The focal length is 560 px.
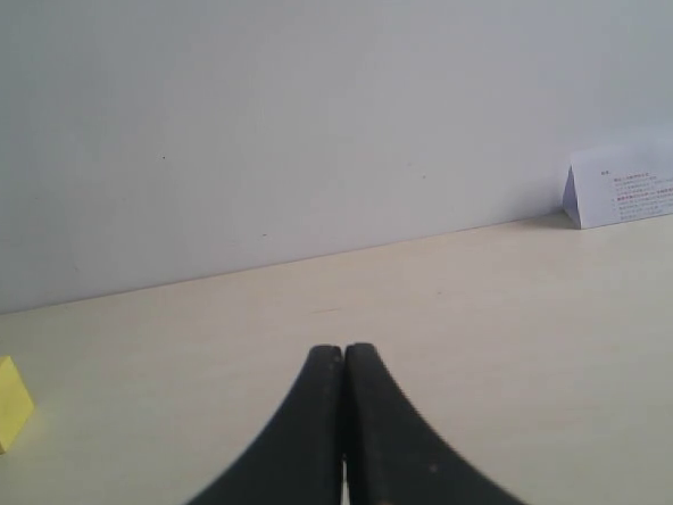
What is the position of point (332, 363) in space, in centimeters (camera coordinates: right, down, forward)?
(-0.1, 2.1, 10.7)

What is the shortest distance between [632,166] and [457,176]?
7.66 inches

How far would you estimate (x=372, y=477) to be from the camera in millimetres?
72

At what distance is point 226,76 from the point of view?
61.4 cm

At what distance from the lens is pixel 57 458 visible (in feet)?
1.38

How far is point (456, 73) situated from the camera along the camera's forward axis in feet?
2.06

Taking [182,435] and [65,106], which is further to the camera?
[65,106]

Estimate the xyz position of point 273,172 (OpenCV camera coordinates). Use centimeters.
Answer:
(-7.5, -9.5, 65.9)

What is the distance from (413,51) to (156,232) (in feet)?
1.21

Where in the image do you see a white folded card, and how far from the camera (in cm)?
(640,184), 64.2 cm

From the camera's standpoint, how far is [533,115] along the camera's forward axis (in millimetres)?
651

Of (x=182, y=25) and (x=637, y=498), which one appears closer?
(x=637, y=498)

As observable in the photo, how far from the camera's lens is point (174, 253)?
69.0 centimetres

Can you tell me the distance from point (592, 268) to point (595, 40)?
0.871ft

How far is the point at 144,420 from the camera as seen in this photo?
450mm

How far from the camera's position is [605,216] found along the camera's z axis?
25.21 inches

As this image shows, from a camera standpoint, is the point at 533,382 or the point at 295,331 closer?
the point at 533,382

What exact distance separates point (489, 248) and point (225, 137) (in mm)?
326
